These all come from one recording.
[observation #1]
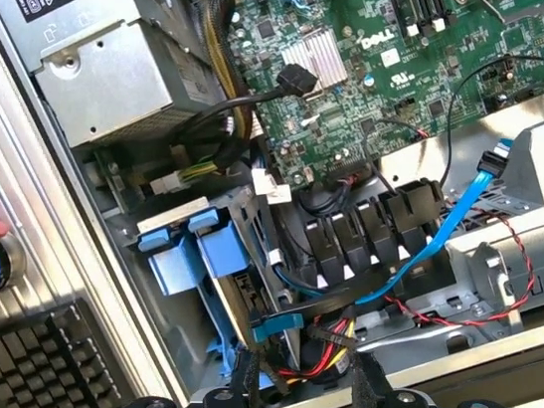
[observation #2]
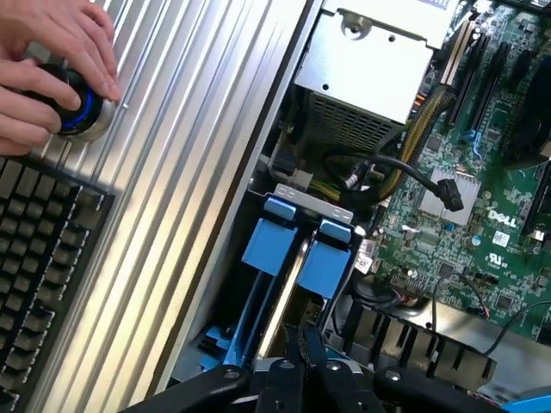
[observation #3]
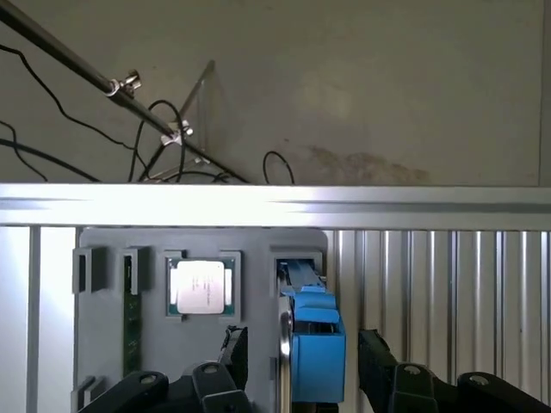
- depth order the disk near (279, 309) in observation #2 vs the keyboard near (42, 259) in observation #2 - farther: The keyboard.
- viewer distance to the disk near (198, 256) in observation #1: 24.2 centimetres.
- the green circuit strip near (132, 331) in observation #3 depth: 26.8 centimetres.
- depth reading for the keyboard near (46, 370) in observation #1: 39.1 centimetres.
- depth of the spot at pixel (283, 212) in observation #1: 36.3 centimetres.
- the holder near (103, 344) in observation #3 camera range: 28.1 centimetres.
